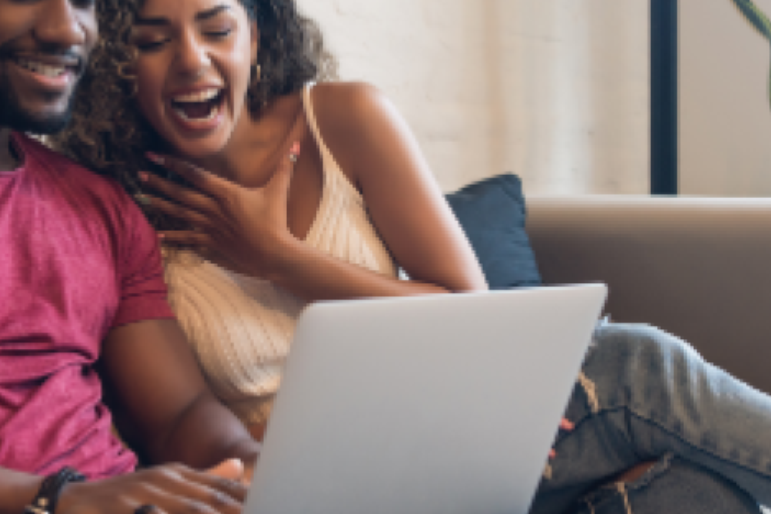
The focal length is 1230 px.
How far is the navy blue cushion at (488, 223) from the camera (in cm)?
193.8
